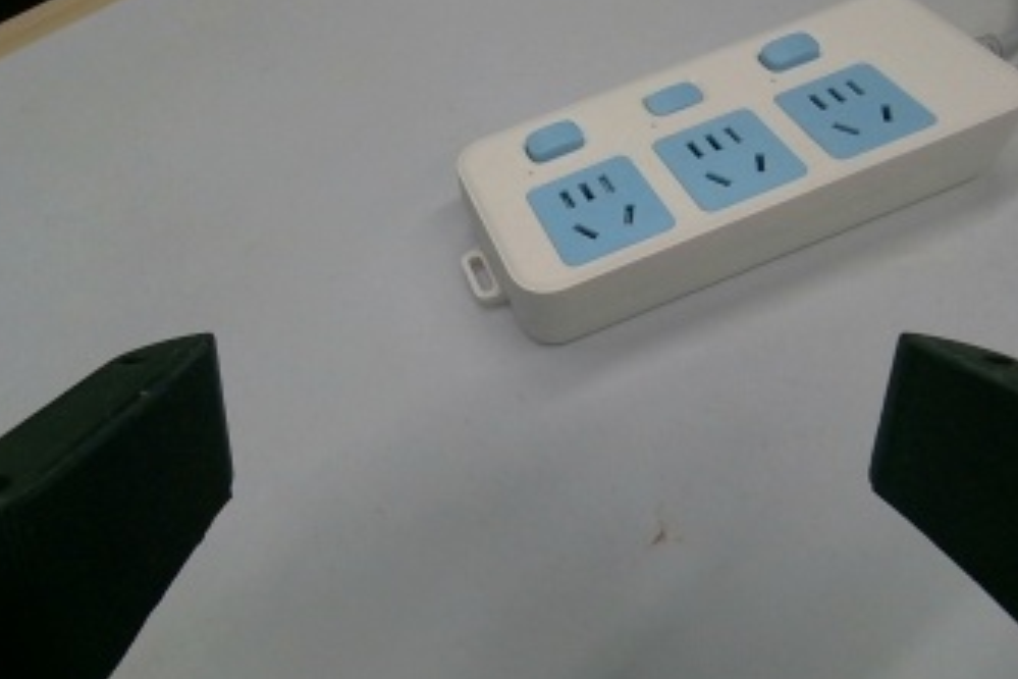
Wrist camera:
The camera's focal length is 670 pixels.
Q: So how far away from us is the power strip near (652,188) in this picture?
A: 19.6 cm
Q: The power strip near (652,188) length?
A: 17.5 cm
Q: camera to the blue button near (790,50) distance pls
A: 21.6 cm
